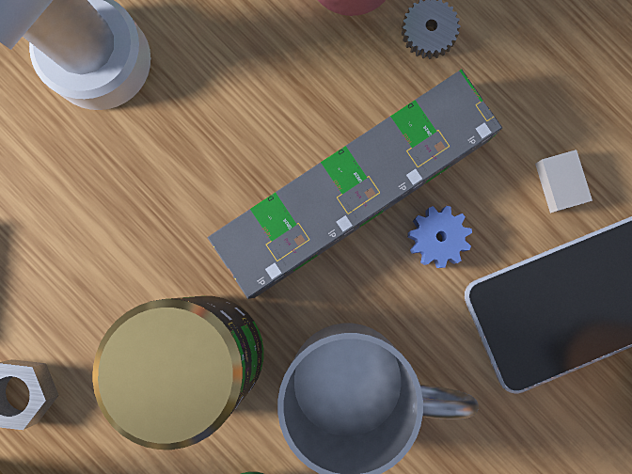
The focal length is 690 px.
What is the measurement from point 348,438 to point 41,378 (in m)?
0.196

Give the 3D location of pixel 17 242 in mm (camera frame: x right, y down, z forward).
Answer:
(-195, 3, 458)

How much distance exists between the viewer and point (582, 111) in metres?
0.453

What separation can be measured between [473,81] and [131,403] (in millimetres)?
294

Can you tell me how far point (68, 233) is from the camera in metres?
0.458

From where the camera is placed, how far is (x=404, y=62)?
0.459 meters

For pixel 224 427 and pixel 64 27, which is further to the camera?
pixel 224 427

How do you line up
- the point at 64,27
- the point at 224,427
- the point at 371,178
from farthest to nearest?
the point at 224,427 > the point at 371,178 > the point at 64,27

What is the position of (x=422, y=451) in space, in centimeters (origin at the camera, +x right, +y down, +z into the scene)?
(6.9, 13.9, 44.1)

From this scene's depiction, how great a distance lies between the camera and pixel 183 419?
33.8cm

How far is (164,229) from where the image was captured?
45.6 centimetres

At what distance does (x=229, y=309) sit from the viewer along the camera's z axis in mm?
399

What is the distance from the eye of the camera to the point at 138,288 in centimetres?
45.4

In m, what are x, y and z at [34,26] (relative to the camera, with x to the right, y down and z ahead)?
(-0.142, -0.106, 0.353)

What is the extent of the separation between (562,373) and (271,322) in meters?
0.191

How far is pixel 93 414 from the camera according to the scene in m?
0.449

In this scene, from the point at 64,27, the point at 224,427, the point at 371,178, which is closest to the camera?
the point at 64,27

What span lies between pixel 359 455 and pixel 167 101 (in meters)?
0.258

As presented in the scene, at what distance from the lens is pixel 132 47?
43.0cm

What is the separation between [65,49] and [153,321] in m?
0.164

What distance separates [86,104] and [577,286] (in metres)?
0.337

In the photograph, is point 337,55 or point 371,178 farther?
point 337,55
